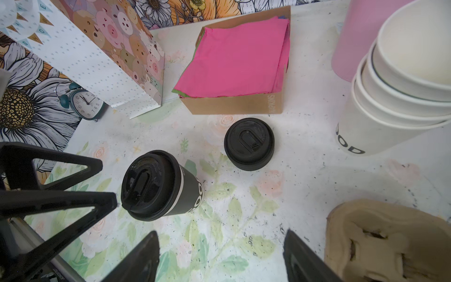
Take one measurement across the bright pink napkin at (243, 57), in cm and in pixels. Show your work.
Real size: about 21.3 cm
Opposite edges: (190, 62), (288, 53)
Size in the image = sqrt((288 - 190)^2 + (62 - 53)^2) = 98 px
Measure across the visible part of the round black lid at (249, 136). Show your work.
Real size: about 8.7 cm
Opposite edges: (249, 118), (249, 170)
Size in the image = 170 - 118 = 52 px
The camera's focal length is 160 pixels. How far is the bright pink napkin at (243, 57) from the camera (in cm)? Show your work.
Depth = focal length * real size / size in the image = 160 * 21.3 / 98 = 34.8 cm
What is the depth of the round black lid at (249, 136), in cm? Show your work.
Depth = focal length * real size / size in the image = 160 * 8.7 / 52 = 26.8 cm
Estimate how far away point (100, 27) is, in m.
0.29
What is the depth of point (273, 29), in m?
0.33
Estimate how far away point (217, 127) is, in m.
0.35
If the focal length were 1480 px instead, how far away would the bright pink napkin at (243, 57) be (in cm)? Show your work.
Depth = focal length * real size / size in the image = 1480 * 21.3 / 98 = 321.7 cm
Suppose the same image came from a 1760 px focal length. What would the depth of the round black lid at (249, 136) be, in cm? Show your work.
Depth = focal length * real size / size in the image = 1760 * 8.7 / 52 = 294.5 cm
